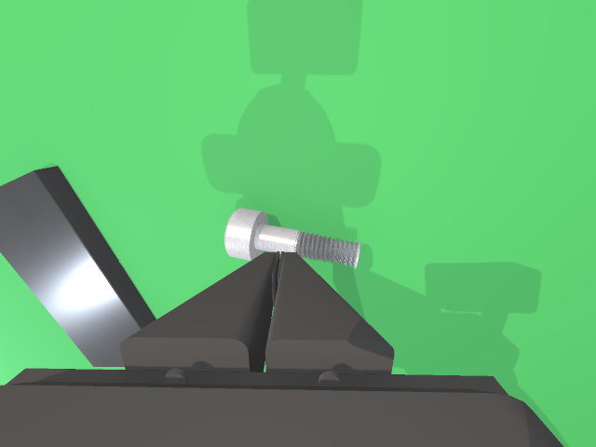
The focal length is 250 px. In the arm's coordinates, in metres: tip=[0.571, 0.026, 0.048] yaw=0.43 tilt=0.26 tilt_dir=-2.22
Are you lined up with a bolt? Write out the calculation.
Bolt: pixel (260, 236)
Where the gripper would land: (307, 216)
Offset right in the image ≈ -0.028 m
Offset up in the image ≈ -0.007 m
Image right, in the arm's axes = (cos(yaw), sin(yaw)) = (cos(0.43), sin(0.43)) = (0.909, 0.417)
Image up, in the arm's axes = (-sin(yaw), cos(yaw)) = (-0.417, 0.909)
Move = offset right * image right + offset up * image up = -0.028 * (0.909, 0.417) + (-0.007) * (-0.417, 0.909) = (-0.023, -0.018) m
Target = tip + move = (0.571, 0.026) + (-0.023, -0.018) = (0.548, 0.008) m
Length of the move = sqrt((-0.023)^2 + (-0.018)^2) = 0.029 m
Lined up (within 0.02 m)? 0.029 >= 0.02, so no
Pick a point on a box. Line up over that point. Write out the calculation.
Box: pixel (70, 264)
Where the gripper would land: (307, 216)
Offset right in the image ≈ -0.242 m
Offset up in the image ≈ -0.073 m
Image right, in the arm's axes = (cos(yaw), sin(yaw)) = (cos(0.43), sin(0.43)) = (0.909, 0.417)
Image up, in the arm's axes = (-sin(yaw), cos(yaw)) = (-0.417, 0.909)
Move = offset right * image right + offset up * image up = -0.242 * (0.909, 0.417) + (-0.073) * (-0.417, 0.909) = (-0.190, -0.167) m
Target = tip + move = (0.571, 0.026) + (-0.190, -0.167) = (0.381, -0.141) m
Length of the move = sqrt((-0.190)^2 + (-0.167)^2) = 0.253 m
Lined up already (within 0.02 m)? 0.253 >= 0.02, so no
